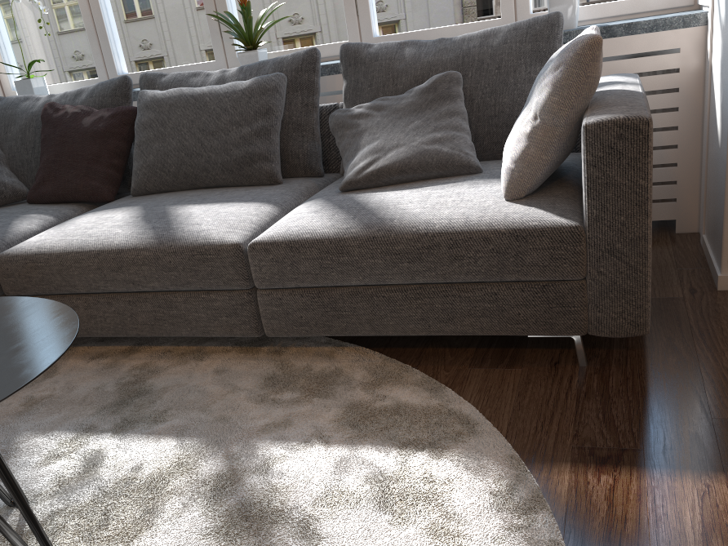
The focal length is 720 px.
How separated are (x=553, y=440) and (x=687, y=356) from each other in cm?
54

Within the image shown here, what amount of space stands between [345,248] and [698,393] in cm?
98

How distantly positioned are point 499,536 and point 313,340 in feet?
3.75

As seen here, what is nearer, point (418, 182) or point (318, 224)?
point (318, 224)

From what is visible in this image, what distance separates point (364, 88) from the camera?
273 cm

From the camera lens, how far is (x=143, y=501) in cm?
161

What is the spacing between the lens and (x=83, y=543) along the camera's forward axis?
1485mm

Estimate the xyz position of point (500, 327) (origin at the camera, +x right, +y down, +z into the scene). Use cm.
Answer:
(37, 15, 195)

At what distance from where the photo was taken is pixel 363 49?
2768 millimetres

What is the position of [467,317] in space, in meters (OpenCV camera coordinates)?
(0.28, 0.12, 1.97)

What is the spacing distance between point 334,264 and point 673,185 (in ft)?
5.11

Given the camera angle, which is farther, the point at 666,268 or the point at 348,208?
the point at 666,268

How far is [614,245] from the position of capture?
179 cm

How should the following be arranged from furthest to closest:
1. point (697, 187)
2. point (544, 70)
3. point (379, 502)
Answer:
point (697, 187) → point (544, 70) → point (379, 502)

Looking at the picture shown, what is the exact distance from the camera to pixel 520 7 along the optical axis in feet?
10.2

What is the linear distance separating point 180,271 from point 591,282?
119cm

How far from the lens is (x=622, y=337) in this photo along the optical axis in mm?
2083

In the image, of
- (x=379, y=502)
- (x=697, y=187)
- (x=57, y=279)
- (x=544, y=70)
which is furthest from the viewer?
(x=697, y=187)

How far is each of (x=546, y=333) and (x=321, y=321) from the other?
641 mm

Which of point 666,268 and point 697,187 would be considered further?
point 697,187

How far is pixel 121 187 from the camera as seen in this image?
3.13 m

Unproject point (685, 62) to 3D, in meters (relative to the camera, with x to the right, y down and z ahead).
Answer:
(1.17, -0.76, 2.70)

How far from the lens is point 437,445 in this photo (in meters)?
1.66
